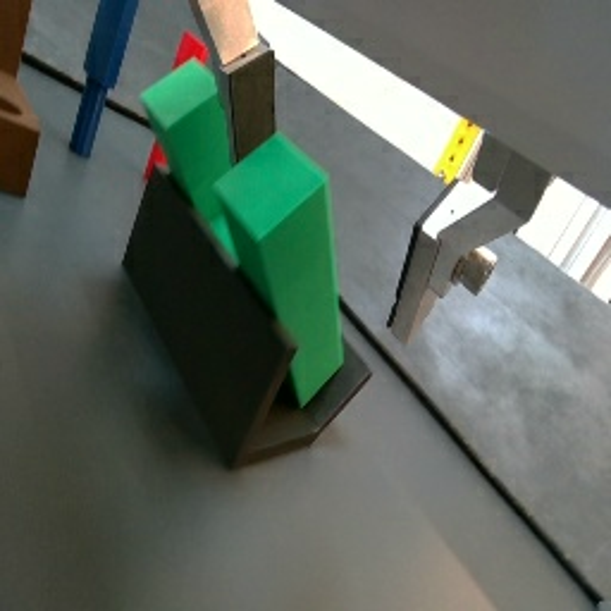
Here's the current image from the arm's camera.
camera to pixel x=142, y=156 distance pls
0.38 meters.

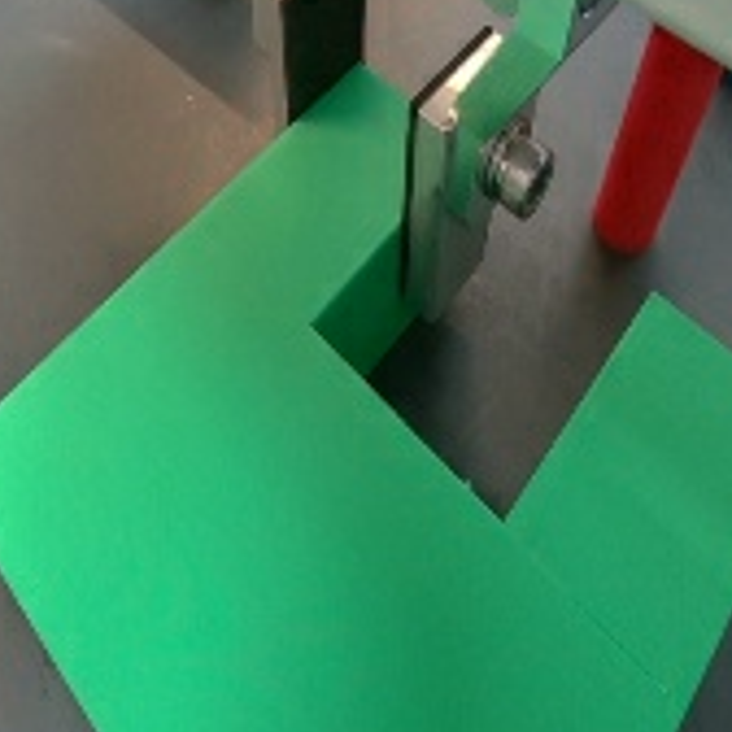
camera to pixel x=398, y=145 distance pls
0.15 meters.

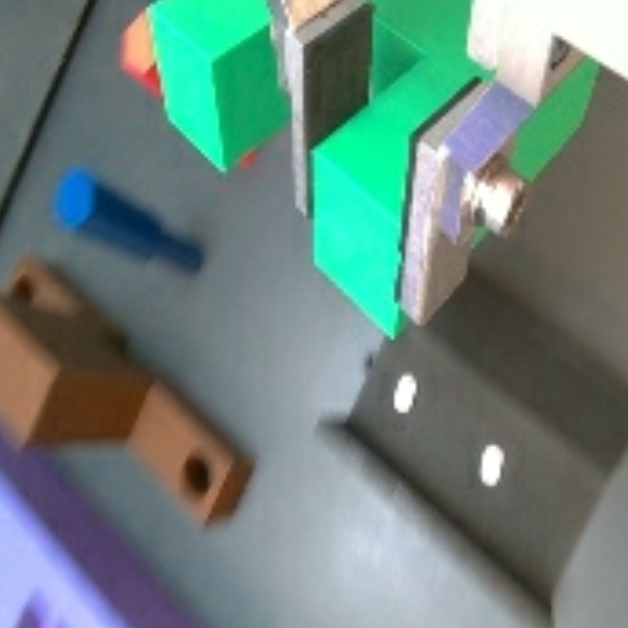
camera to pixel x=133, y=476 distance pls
0.35 meters.

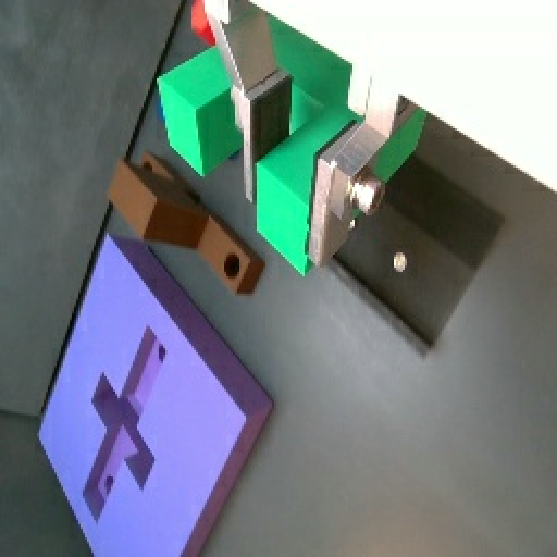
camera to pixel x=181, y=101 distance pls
0.18 meters.

